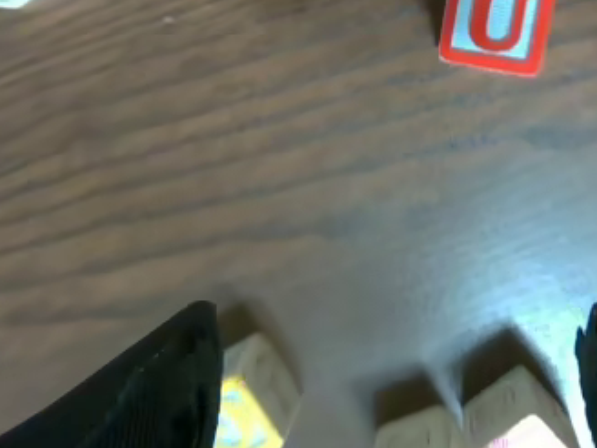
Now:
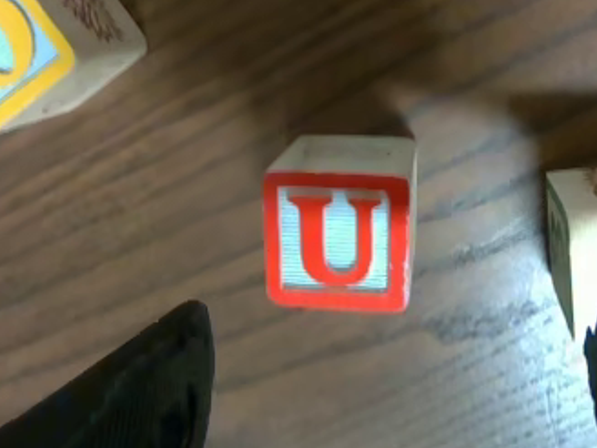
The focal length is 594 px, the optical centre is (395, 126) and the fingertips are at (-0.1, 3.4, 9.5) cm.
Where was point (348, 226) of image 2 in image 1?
[507, 7]
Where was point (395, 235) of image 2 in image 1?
[540, 19]
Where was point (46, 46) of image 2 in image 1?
out of view
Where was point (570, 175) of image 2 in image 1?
out of view
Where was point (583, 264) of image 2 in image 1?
out of view
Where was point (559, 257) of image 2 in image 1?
out of view
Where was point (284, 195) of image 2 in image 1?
out of view
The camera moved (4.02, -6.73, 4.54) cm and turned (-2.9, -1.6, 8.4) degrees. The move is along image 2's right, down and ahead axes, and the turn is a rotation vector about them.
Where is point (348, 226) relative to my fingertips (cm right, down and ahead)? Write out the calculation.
Same point in image 1: (507, 7)
Lens distortion: small
With the camera's turn undone = (507, 7) rotated by (2.9, 1.6, -8.4) degrees = (505, -42)
Parallax in y = -42 - 226 = -268 px
Pixels from centre = -42 - 126 = -168 px
Depth = (focal length * move down - pixels from centre * move ahead) / parallax = (594 * (-6.73) - (-168) * 4.54) / (-268) = (-3997.62 - (-762.72)) / (-268) = -3234.9 / (-268) = 12.1 cm
Right of the camera = (x - centre x) * depth / focal length = (348 - 395) * 12.1 / 594 = -1.0 cm
Down from the camera = (y - centre y) * depth / focal length = (226 - 126) * 12.1 / 594 = 2.0 cm
Offset = (right, down, depth) - fingertips = (-1.0, 2.0, 12.1) - (-0.1, 3.4, 9.5) = (-0.9, -1.4, 2.6) cm
Between the fingers? no
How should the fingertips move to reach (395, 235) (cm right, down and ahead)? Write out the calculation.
Same point in image 1: (540, 19)
Lens distortion: small
With the camera's turn undone = (540, 19) rotated by (2.9, 1.6, -8.4) degrees = (540, -35)
Parallax in y = -35 - 235 = -270 px
Pixels from centre = -35 - 126 = -161 px
Depth = (focal length * move down - pixels from centre * move ahead) / parallax = (594 * (-6.73) - (-161) * 4.54) / (-270) = (-3997.62 - (-730.94)) / (-270) = -3266.68 / (-270) = 12.1 cm
Right of the camera = (x - centre x) * depth / focal length = (395 - 395) * 12.1 / 594 = 0.0 cm
Down from the camera = (y - centre y) * depth / focal length = (235 - 126) * 12.1 / 594 = 2.2 cm
Offset = (right, down, depth) - fingertips = (0.0, 2.2, 12.1) - (-0.1, 3.4, 9.5) = (0.1, -1.2, 2.6) cm
Between the fingers? no
